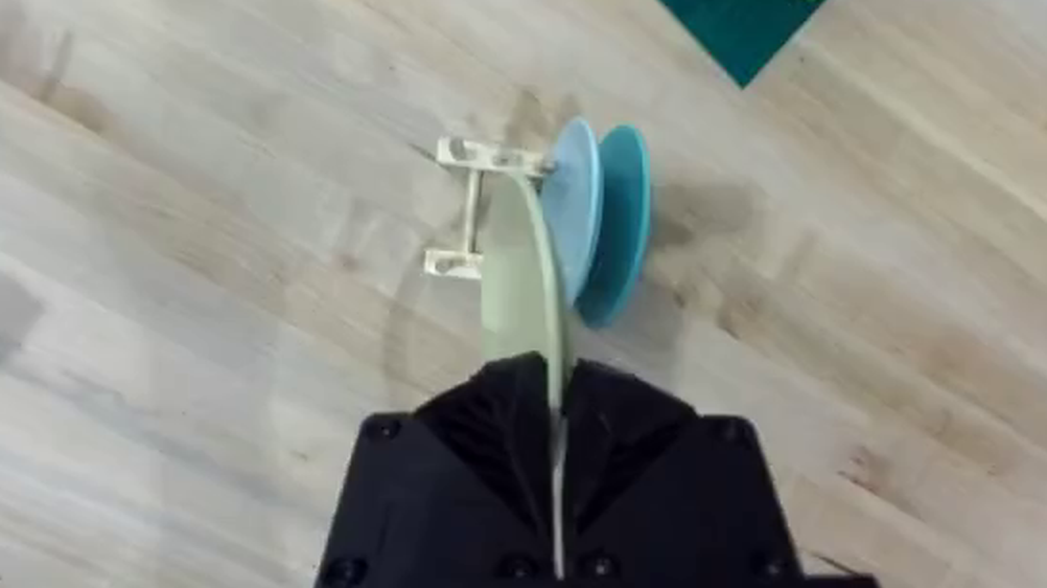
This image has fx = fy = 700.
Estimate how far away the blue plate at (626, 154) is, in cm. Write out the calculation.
True span ≈ 10.2 cm
Edge pixels: (605, 324), (634, 129)
Span in pixels = √((634 - 605)² + (324 - 129)²) = 197 px
Distance from the camera = focal length × true span / span in pixels = 700 × 10.2 / 197 = 36.2 cm
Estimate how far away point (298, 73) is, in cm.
42.6
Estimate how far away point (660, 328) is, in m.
0.472
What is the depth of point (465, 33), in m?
0.433
